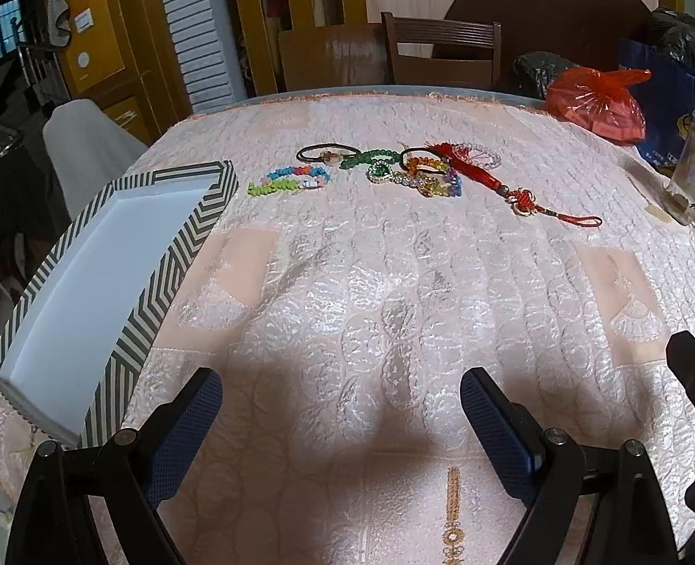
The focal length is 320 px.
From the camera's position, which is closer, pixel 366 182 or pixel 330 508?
pixel 330 508

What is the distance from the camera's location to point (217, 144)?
44.8 cm

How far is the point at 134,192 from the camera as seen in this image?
0.364 metres

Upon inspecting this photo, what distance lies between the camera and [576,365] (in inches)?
7.03

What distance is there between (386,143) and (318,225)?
0.611ft

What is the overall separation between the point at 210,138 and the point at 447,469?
1.854 feet

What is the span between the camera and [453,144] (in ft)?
1.253

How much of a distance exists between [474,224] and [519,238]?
4.6cm

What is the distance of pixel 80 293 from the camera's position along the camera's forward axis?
25.9cm

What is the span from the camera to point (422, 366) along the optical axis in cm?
19.4

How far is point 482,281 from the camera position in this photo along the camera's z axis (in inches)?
9.24

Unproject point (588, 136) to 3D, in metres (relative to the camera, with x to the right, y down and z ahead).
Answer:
(0.443, -0.268, 0.408)

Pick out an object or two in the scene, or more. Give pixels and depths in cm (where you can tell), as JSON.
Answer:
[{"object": "tabletop", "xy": [393, 297], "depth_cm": 23.2}, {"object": "bracelets", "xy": [290, 178]}, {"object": "box", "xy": [85, 266], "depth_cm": 28.8}]

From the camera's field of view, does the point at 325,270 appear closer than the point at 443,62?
Yes

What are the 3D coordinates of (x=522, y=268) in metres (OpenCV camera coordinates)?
(0.149, -0.012, 0.240)

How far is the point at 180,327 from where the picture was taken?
0.226m

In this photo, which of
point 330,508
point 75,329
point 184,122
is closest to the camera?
point 330,508

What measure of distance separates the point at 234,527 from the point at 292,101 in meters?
0.650
